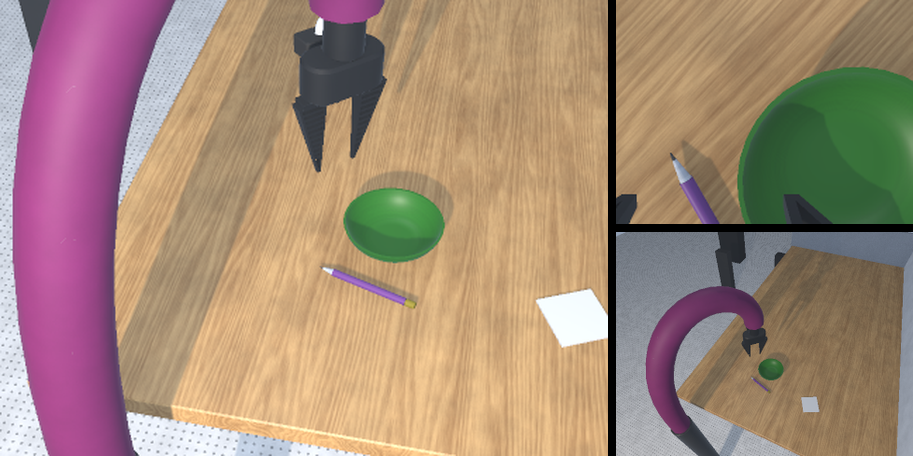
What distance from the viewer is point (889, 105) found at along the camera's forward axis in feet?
0.849

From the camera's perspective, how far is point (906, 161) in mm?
272

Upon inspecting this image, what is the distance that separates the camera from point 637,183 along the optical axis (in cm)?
27.6

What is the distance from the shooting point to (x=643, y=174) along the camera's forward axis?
27.4cm
